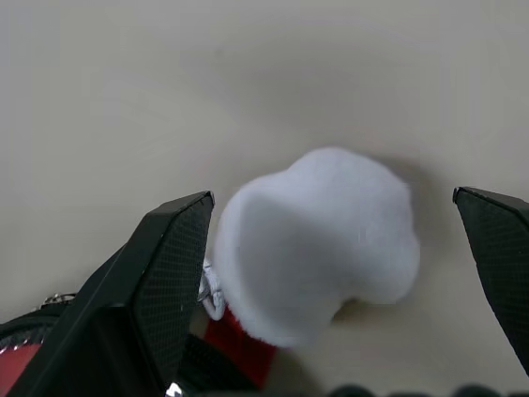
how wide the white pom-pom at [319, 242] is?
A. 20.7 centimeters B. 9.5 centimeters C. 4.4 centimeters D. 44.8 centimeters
C.
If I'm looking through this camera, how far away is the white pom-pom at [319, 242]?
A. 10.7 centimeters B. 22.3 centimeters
A.
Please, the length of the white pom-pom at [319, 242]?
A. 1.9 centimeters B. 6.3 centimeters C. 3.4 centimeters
B.
